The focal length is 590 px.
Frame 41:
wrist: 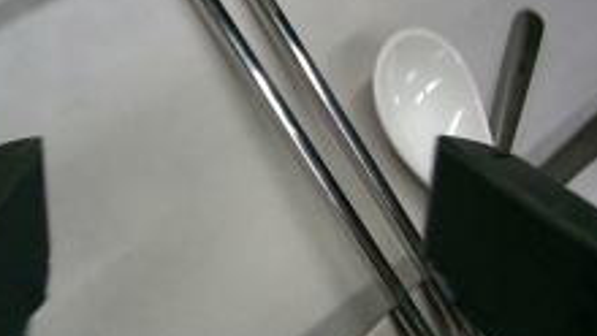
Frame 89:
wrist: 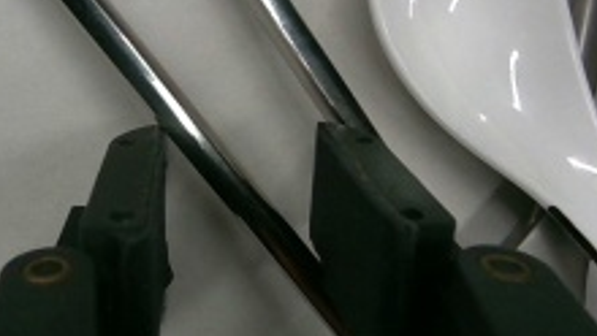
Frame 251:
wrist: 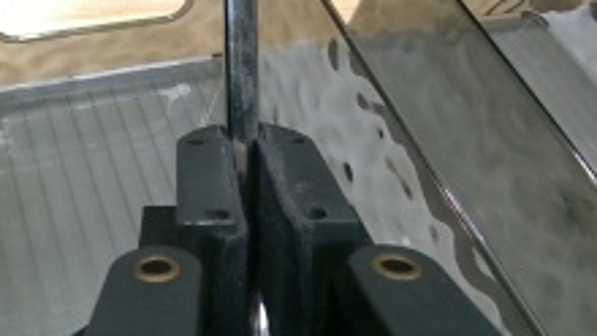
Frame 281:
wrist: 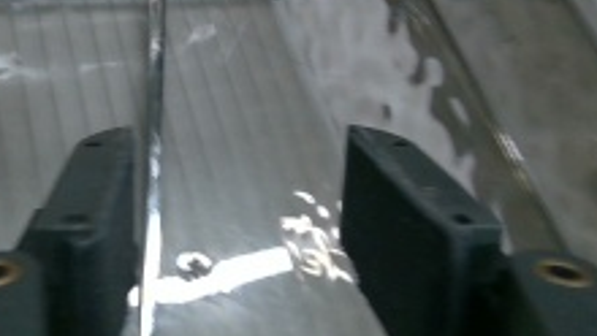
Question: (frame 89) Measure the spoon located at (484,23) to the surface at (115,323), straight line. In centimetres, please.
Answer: 9.9 centimetres

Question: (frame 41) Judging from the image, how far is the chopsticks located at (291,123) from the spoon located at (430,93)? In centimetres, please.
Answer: 5.3 centimetres

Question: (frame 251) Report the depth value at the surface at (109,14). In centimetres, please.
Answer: 24.5 centimetres

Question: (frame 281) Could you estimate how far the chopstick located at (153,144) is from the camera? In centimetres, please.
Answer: 21.5 centimetres

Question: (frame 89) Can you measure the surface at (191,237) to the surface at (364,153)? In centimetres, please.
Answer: 4.0 centimetres

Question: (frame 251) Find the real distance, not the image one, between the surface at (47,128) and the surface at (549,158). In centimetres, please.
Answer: 19.9 centimetres

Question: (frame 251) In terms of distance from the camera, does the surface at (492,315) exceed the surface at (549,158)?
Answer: no

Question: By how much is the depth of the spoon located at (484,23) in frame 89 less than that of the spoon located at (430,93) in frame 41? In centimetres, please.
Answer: 8.8 centimetres

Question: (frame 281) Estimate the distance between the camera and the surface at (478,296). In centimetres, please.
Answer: 8.1 centimetres

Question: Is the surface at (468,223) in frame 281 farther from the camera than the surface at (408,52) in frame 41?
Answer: no

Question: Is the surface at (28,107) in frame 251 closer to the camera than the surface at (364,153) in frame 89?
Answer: no

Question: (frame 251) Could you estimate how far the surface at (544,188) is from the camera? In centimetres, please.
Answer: 23.5 centimetres

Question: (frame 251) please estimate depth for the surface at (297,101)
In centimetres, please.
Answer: 26.0 centimetres

